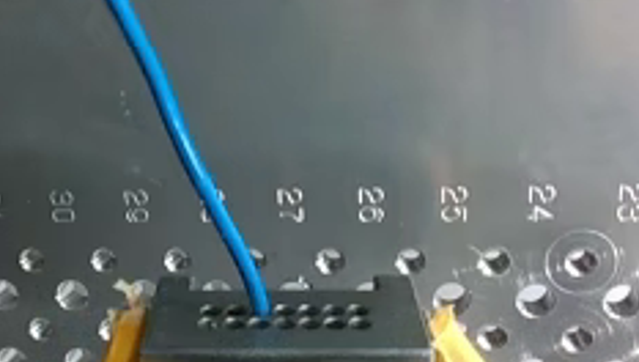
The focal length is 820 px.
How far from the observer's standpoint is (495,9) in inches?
7.49

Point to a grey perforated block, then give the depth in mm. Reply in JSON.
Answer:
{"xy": [289, 346], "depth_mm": 114}

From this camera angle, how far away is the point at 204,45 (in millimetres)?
198

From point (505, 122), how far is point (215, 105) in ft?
0.227

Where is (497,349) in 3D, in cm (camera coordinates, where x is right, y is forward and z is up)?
(4.5, 21.0, -4.3)

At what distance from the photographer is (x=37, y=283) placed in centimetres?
21.8

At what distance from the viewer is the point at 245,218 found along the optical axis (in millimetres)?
208

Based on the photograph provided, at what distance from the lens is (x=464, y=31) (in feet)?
0.630

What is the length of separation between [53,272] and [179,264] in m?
0.034

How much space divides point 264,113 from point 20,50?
2.46 inches

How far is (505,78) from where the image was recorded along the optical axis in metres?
0.194

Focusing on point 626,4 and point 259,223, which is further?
point 259,223

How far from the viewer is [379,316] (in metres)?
0.122

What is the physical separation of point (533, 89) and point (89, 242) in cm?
11.7

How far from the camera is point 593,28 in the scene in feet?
0.622

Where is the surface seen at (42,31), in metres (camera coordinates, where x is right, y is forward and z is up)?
(-0.068, 0.201, 0.037)
